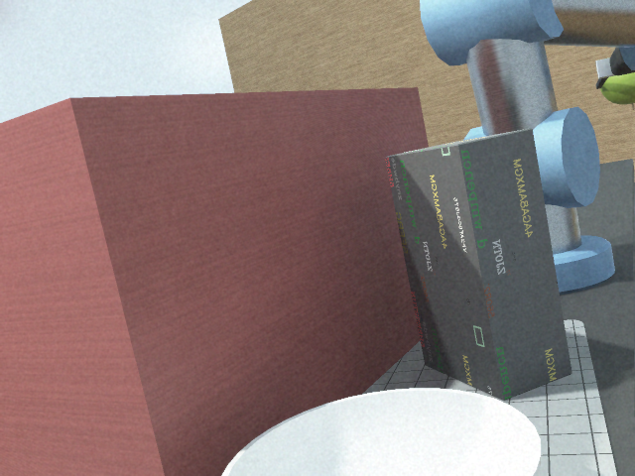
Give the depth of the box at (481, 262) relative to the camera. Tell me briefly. Roughly 15.2 in.
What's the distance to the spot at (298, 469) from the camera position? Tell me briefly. The camera is 12.3 in from the spot at (298, 469).
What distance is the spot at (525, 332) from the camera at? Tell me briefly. About 15.8 in.
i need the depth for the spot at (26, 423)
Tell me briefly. It's 13.7 in away.
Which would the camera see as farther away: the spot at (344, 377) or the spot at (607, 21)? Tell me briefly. The farther one is the spot at (607, 21).
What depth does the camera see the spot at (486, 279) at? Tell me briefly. I'd estimate 15.3 in.
